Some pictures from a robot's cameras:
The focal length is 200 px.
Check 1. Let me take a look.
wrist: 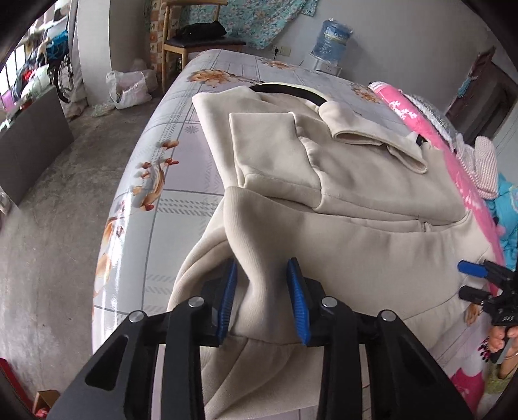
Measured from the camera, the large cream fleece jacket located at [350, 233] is 13.8 cm away.
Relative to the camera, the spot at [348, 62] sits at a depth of 133.9 cm.
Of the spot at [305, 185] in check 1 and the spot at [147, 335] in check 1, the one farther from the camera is the spot at [305, 185] in check 1.
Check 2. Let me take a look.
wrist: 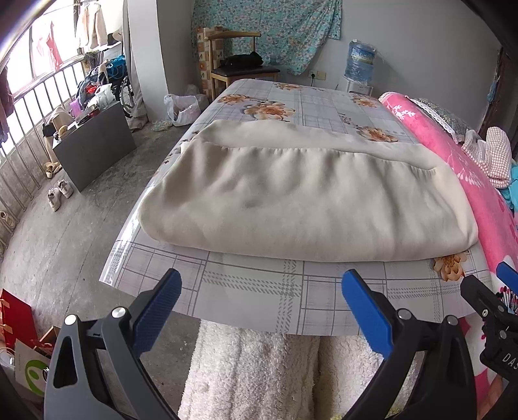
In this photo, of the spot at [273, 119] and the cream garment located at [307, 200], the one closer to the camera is the cream garment located at [307, 200].
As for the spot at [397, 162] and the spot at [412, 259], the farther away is the spot at [397, 162].
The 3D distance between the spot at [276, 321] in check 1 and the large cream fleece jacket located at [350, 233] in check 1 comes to 8.4 cm.
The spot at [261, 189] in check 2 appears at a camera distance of 23.0 cm.
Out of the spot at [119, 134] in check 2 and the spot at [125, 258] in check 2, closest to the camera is the spot at [125, 258] in check 2.
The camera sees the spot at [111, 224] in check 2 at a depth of 79.9 cm.
